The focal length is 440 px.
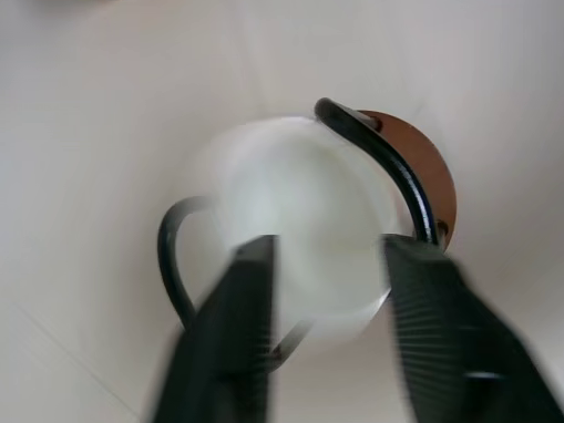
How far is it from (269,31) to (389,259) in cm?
18.2

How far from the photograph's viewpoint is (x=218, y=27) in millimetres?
254

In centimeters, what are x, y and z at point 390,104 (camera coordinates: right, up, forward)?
(5.8, 5.7, 23.2)

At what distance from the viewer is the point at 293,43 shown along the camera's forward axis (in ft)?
0.796

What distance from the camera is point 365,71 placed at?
0.233m

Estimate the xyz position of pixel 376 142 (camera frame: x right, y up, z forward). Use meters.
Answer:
(0.025, 0.018, 0.114)

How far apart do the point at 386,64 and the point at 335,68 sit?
0.089 ft

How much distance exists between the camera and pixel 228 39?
0.833 ft

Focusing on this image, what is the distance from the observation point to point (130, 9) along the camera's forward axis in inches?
10.65

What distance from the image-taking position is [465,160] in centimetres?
22.4

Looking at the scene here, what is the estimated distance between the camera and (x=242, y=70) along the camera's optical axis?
0.835 ft

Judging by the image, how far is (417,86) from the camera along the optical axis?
22.6 centimetres

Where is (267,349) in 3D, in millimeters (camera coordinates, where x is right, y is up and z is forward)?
(-3, -25, 79)

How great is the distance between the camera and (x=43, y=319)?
0.339 m
